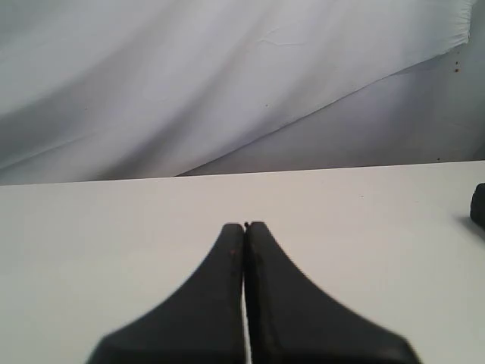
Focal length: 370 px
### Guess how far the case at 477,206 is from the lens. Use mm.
501 millimeters

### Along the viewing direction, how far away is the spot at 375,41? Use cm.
96.6 centimeters

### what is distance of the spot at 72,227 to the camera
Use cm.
55.8 centimeters

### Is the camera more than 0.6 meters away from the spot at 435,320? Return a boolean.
false

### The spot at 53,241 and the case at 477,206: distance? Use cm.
58.0 centimeters

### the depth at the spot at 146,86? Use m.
0.903 meters

